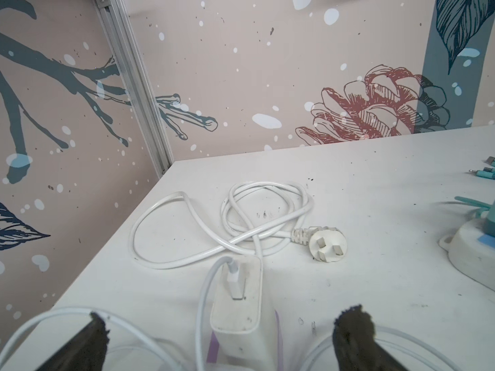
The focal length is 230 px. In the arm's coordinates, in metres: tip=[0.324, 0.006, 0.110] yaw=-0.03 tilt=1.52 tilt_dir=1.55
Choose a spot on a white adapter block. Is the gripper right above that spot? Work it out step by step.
White adapter block: at (240, 307)
Spot straight below the gripper: (225, 359)
Gap right in the image ~ 0.010 m
Gap up in the image ~ 0.017 m
Image right, in the arm's axes = (cos(yaw), sin(yaw)) = (cos(-0.03), sin(-0.03)) = (1.000, -0.030)
Image up, in the arm's axes = (-sin(yaw), cos(yaw)) = (0.030, 1.000)
Move = gap right * image right + gap up * image up = 0.010 * (1.000, -0.030) + 0.017 * (0.030, 1.000) = (0.011, 0.017) m
New position = tip + move = (0.324, 0.006) + (0.011, 0.017) = (0.335, 0.023) m
Distance to move = sqrt(0.011**2 + 0.017**2) = 0.02025 m
Lined up (within 0.02 m)? 0.02025 >= 0.02, so no
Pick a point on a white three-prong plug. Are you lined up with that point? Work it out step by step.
White three-prong plug: at (327, 245)
Spot straight below the gripper: (225, 359)
Gap right in the image ~ 0.099 m
Gap up in the image ~ 0.116 m
Image right, in the arm's axes = (cos(yaw), sin(yaw)) = (cos(-0.03), sin(-0.03)) = (1.000, -0.030)
Image up, in the arm's axes = (-sin(yaw), cos(yaw)) = (0.030, 1.000)
Move = gap right * image right + gap up * image up = 0.099 * (1.000, -0.030) + 0.116 * (0.030, 1.000) = (0.102, 0.113) m
New position = tip + move = (0.324, 0.006) + (0.102, 0.113) = (0.426, 0.119) m
Distance to move = sqrt(0.102**2 + 0.113**2) = 0.152 m
Lined up (within 0.02 m)? 0.152 >= 0.02, so no
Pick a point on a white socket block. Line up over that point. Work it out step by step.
White socket block: at (487, 261)
Spot straight below the gripper: (225, 359)
Gap right in the image ~ 0.201 m
Gap up in the image ~ 0.071 m
Image right, in the arm's axes = (cos(yaw), sin(yaw)) = (cos(-0.03), sin(-0.03)) = (1.000, -0.030)
Image up, in the arm's axes = (-sin(yaw), cos(yaw)) = (0.030, 1.000)
Move = gap right * image right + gap up * image up = 0.201 * (1.000, -0.030) + 0.071 * (0.030, 1.000) = (0.203, 0.065) m
New position = tip + move = (0.324, 0.006) + (0.203, 0.065) = (0.527, 0.071) m
Distance to move = sqrt(0.203**2 + 0.065**2) = 0.213 m
Already lined up (within 0.02 m)? 0.213 >= 0.02, so no
